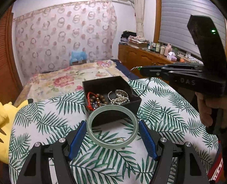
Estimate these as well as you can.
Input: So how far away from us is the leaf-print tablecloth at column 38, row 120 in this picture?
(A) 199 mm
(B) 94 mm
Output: (A) 199 mm
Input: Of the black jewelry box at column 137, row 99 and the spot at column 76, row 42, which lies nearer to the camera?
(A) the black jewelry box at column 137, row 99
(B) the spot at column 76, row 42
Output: (A) the black jewelry box at column 137, row 99
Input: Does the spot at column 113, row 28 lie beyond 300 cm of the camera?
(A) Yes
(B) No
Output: (B) No
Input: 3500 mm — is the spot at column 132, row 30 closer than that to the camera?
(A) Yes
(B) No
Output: (A) Yes
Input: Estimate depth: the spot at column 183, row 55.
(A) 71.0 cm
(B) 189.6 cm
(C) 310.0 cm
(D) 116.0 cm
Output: (D) 116.0 cm
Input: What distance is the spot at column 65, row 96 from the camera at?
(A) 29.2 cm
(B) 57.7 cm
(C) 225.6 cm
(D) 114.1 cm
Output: (A) 29.2 cm
